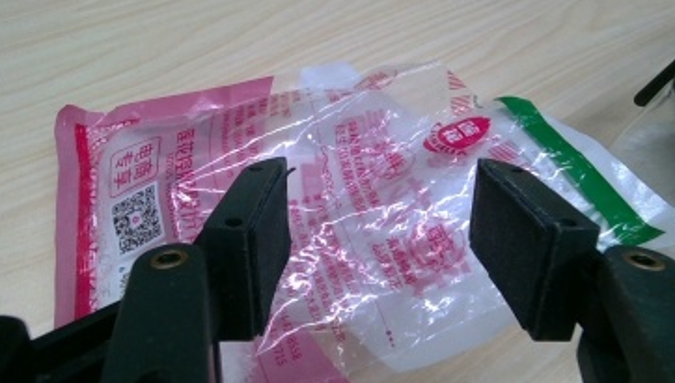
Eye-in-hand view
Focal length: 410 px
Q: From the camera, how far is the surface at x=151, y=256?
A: about 7.4 centimeters
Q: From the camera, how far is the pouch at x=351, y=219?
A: about 15.6 centimeters
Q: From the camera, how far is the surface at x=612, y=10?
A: about 29.5 centimeters
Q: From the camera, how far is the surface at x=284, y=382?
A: about 13.9 centimeters
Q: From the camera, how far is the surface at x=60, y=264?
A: about 17.0 centimeters
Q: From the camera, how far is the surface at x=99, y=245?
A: about 16.6 centimeters
